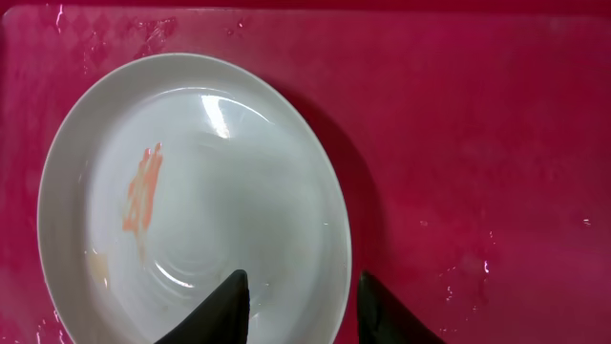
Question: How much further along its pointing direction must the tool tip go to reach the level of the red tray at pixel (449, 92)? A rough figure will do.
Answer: ~6 cm.

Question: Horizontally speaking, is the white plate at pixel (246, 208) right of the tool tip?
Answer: No.

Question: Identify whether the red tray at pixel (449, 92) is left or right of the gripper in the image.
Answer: Right.

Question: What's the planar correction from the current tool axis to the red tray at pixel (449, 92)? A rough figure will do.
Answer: Right by 6 cm, up by 5 cm.

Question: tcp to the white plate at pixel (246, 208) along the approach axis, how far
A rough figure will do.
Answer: ~7 cm.

